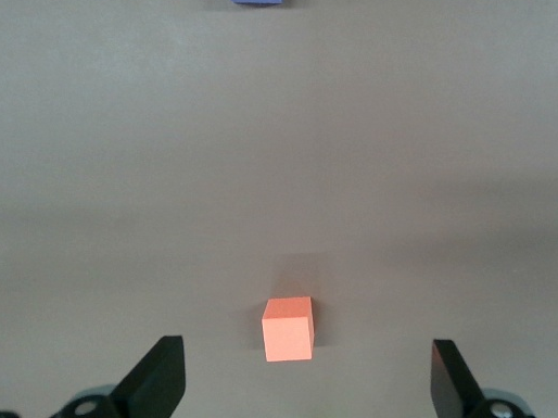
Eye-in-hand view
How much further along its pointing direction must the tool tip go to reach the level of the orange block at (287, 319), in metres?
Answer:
~0.366 metres
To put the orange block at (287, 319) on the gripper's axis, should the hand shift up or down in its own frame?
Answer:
down
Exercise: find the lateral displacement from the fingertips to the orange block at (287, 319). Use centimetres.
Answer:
5.3 centimetres left
